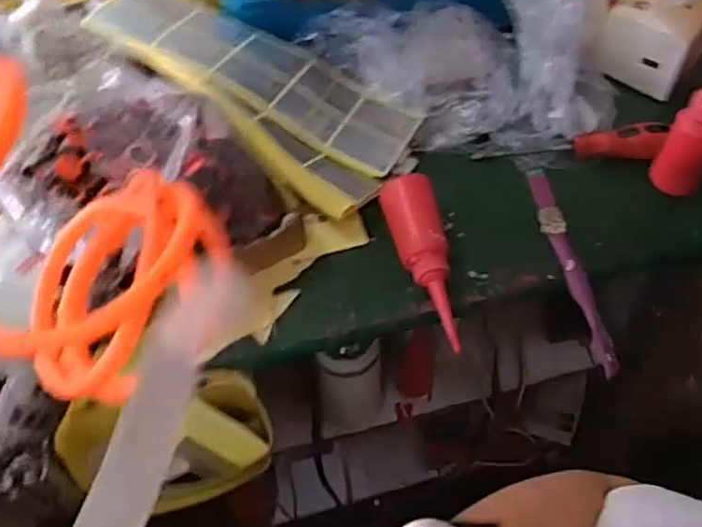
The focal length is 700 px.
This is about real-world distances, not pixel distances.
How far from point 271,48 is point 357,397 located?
1.411 ft

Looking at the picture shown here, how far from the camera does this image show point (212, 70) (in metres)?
0.66

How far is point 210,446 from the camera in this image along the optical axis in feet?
2.04

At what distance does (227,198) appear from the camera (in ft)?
1.85

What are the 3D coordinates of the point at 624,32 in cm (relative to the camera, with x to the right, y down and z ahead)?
(28.9, -24.4, 71.1)

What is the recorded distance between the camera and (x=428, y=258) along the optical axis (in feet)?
1.91

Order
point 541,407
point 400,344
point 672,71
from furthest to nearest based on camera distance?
point 541,407 → point 400,344 → point 672,71

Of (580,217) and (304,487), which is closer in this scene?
(580,217)

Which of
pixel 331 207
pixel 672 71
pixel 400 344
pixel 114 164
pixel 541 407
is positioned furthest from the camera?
pixel 541 407

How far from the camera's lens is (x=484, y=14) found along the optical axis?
74.3cm

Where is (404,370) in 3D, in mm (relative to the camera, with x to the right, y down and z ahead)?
(74, 145, 949)

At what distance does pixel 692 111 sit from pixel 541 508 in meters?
0.41

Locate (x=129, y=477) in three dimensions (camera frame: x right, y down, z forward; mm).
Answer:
(-78, 76, 262)

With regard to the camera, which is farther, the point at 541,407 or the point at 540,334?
the point at 541,407

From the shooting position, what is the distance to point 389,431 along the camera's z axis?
116.1 centimetres

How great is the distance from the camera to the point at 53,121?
21.97 inches

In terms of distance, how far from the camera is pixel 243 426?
60.8 cm

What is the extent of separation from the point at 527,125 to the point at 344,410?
42.2 centimetres

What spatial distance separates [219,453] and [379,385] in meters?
0.32

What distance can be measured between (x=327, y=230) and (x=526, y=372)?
485mm

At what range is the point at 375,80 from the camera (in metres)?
0.71

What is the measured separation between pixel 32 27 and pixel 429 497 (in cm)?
89.3

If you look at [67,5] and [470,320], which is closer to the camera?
[67,5]
